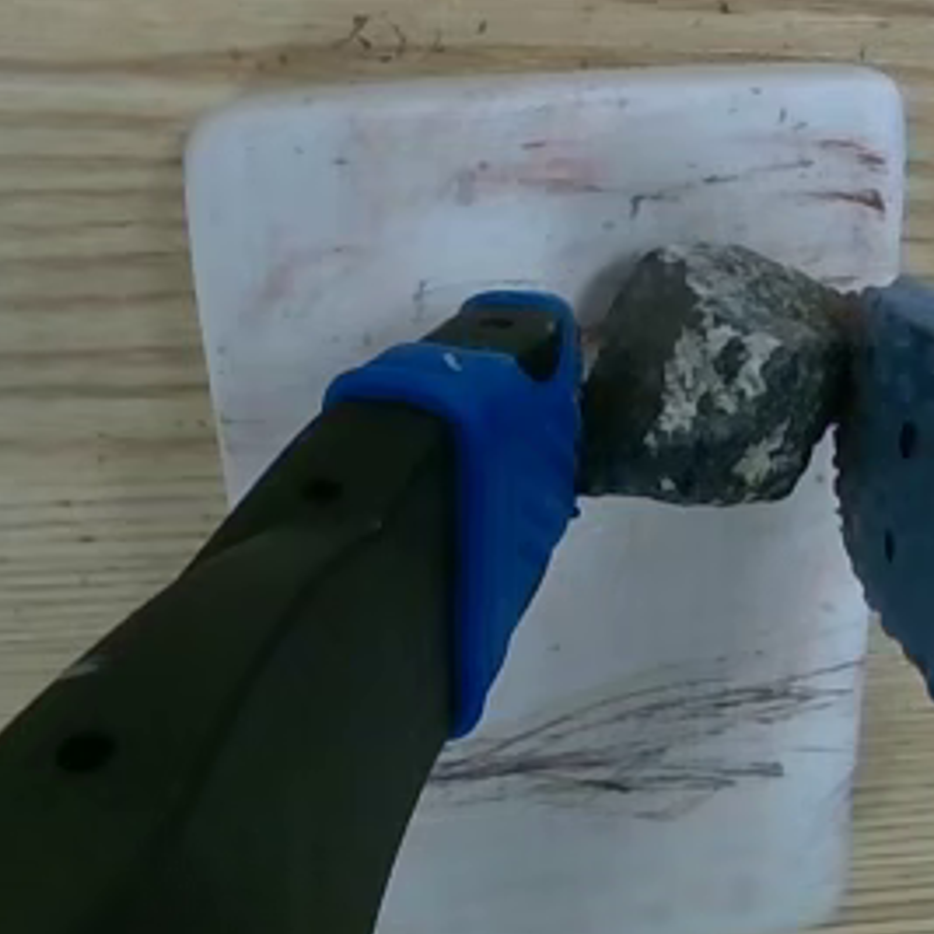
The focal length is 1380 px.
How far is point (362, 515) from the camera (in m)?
0.096
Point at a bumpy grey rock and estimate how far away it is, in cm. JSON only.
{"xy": [718, 372], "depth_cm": 12.4}
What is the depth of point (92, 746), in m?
0.074
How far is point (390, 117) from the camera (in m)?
0.113
